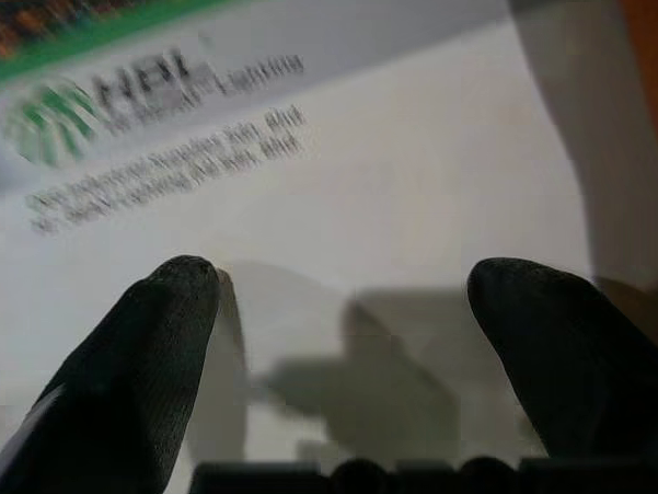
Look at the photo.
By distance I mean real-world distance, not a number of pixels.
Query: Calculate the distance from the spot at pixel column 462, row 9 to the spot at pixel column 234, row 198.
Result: ~0.08 m
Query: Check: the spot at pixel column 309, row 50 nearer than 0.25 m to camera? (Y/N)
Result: Y
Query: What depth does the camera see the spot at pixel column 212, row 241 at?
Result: ~0.11 m
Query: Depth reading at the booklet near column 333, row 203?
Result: ~0.11 m
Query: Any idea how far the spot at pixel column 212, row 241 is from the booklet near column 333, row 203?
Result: ~0.03 m
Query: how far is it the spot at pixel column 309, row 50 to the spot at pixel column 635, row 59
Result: ~0.08 m
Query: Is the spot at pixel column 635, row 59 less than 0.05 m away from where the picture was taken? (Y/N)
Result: N
